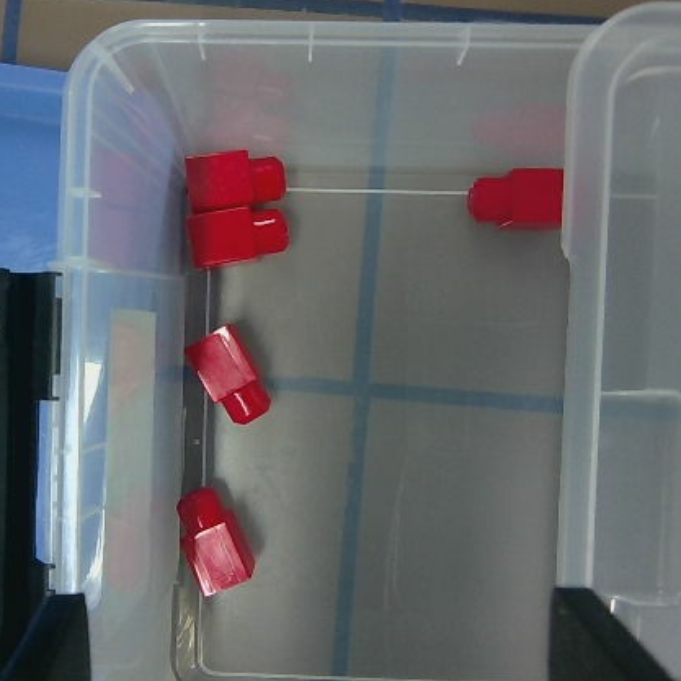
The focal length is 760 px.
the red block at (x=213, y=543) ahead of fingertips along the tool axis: 27.1 centimetres
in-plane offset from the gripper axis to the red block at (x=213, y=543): 3.9 centimetres left; 9.5 centimetres down
